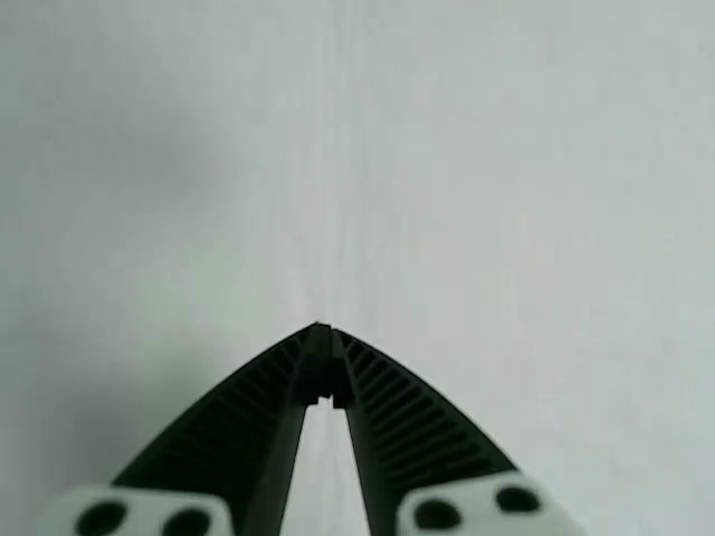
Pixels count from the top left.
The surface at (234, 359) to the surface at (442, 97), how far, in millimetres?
127mm
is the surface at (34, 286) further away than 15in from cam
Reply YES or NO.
NO
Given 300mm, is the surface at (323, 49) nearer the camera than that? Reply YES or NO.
YES
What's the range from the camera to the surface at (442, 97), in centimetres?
17.8cm
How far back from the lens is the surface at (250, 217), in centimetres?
19.0cm
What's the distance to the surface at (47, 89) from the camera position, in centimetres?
18.0cm
